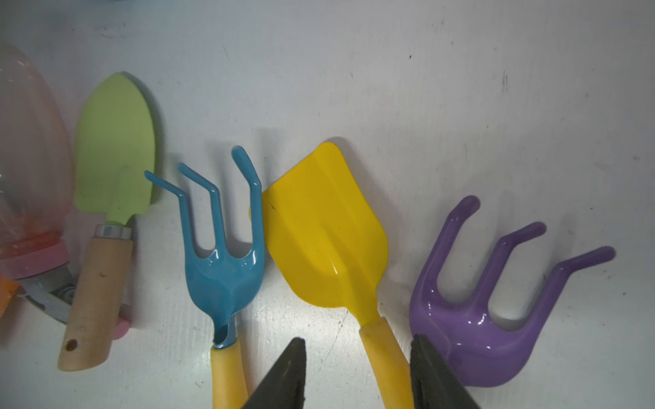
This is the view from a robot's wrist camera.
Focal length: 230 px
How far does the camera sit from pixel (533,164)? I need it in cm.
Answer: 12.6 centimetres.
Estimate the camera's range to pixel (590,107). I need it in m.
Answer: 0.121 metres.
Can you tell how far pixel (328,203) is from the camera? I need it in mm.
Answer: 141 millimetres.
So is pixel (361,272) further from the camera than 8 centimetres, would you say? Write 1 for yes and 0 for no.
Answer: 1
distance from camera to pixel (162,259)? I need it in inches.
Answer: 6.6 inches.
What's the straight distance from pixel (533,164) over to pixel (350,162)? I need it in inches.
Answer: 4.0 inches.
